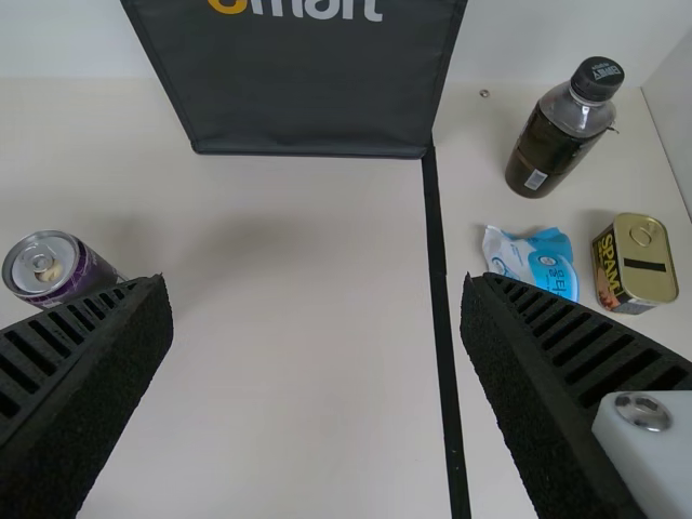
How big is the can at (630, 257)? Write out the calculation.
Real span ~ 10.4 cm
Endpoints: (622, 214), (642, 312)
Span in the image = sqrt((642 - 622)**2 + (312 - 214)**2) = 100 px
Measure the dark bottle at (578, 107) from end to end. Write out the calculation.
Real span ~ 16.5 cm
Endpoints: (511, 186), (617, 63)
Span in the image = sqrt((617 - 511)**2 + (186 - 63)**2) = 162 px
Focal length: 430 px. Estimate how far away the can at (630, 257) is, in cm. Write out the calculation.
Distance from the camera = focal length * real span / span in the image = 430 * 10.4 / 100 = 44.7 cm
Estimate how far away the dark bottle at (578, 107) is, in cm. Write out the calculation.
Distance from the camera = focal length * real span / span in the image = 430 * 16.5 / 162 = 43.8 cm
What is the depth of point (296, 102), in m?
0.462
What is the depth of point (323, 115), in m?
0.478
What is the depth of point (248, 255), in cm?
47.7
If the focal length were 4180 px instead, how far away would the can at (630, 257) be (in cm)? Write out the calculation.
Distance from the camera = focal length * real span / span in the image = 4180 * 10.4 / 100 = 434.7 cm
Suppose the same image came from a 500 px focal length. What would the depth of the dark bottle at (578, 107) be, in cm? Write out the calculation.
Distance from the camera = focal length * real span / span in the image = 500 * 16.5 / 162 = 50.9 cm
